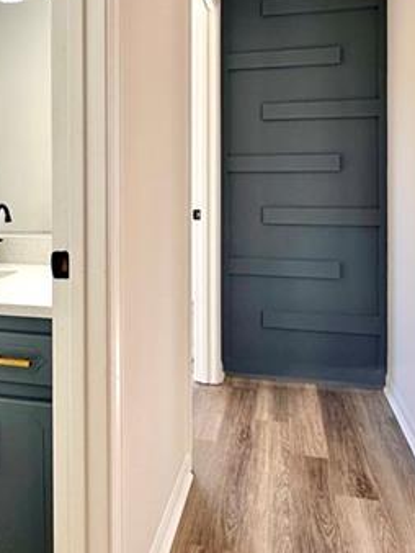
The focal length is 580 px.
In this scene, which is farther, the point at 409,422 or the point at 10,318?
the point at 409,422

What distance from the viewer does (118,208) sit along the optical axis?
1238mm

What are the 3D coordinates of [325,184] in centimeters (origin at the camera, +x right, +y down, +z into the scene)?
(62, -51, 314)

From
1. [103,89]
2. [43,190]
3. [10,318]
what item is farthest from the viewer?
[43,190]

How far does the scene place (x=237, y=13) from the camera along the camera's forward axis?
9.97ft

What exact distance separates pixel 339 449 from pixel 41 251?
1.46 m

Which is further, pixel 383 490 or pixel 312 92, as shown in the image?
pixel 312 92

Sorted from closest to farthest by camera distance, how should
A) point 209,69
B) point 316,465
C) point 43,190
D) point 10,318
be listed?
point 10,318 < point 43,190 < point 316,465 < point 209,69

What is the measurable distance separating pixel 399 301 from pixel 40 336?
1.95 meters

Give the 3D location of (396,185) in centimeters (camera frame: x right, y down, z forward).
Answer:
(90, -46, 289)

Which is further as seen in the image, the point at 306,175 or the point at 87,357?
the point at 306,175

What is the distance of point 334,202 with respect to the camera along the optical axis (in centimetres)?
315

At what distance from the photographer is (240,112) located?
313 cm

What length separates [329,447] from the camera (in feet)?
8.50

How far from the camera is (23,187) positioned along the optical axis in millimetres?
2062

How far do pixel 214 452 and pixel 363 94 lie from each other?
6.24 feet

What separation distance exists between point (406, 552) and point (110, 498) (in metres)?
1.08

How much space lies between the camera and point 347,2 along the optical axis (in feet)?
9.63

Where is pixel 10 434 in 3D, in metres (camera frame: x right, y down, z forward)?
(-0.52, 0.40, 1.55)

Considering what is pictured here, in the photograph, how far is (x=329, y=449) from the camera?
258cm

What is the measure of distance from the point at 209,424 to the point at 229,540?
0.82 m

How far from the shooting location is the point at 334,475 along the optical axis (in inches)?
93.5

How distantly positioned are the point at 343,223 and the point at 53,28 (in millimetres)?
2274
